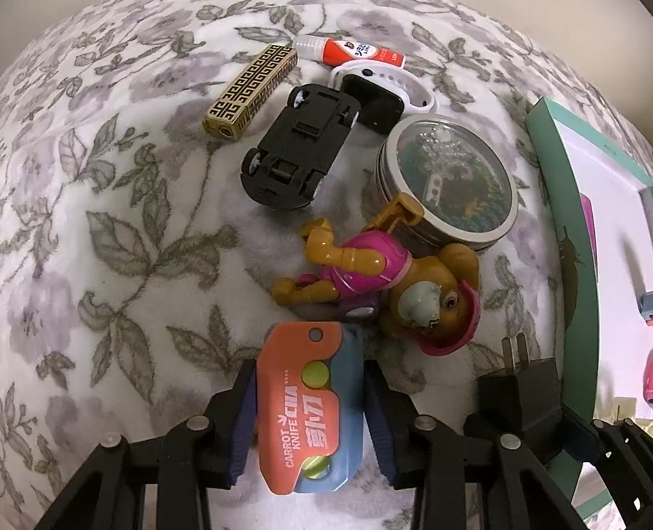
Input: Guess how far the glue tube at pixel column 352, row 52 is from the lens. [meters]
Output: 0.154 meters
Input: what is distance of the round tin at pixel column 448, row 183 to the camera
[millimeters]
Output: 121 millimeters
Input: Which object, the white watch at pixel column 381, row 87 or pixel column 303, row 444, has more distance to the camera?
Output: the white watch at pixel column 381, row 87
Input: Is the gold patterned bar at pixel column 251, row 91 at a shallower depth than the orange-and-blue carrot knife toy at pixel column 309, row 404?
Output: no
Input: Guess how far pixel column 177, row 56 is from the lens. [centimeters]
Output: 16.9 centimeters
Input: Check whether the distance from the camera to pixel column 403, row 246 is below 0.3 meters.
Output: yes
